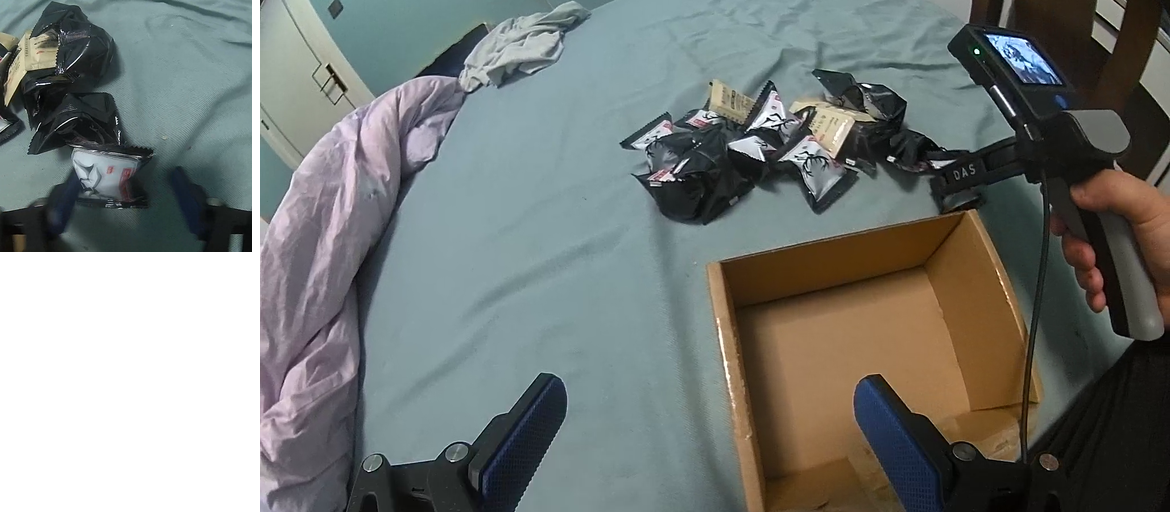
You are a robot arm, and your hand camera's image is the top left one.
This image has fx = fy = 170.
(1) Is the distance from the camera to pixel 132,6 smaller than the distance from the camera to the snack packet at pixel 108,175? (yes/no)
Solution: no
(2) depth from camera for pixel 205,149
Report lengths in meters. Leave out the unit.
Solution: 0.121
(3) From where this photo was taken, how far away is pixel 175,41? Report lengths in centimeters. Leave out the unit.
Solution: 14.7
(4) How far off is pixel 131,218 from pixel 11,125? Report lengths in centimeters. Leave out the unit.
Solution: 12.7
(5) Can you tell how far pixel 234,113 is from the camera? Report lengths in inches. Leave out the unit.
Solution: 5.0
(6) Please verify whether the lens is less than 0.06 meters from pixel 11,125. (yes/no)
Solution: no
